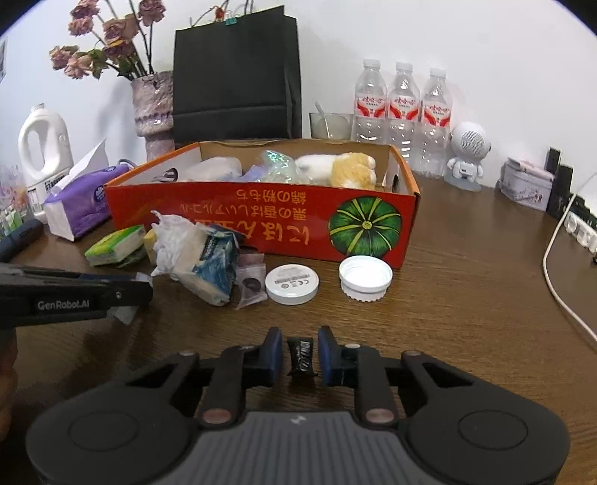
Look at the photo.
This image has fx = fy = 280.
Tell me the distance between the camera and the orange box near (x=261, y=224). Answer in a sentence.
It's roughly 0.237 m from the lens.
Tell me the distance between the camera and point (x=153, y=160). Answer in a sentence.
It's roughly 0.326 m from the lens.
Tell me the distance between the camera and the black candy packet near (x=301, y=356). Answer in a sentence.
It's roughly 0.134 m from the lens.
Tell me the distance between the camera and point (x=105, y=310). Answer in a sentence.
It's roughly 0.130 m from the lens.
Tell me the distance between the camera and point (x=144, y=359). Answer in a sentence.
It's roughly 0.157 m from the lens.
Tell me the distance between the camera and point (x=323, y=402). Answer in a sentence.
It's roughly 0.138 m from the lens.
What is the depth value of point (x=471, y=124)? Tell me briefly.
Around 0.393 m.
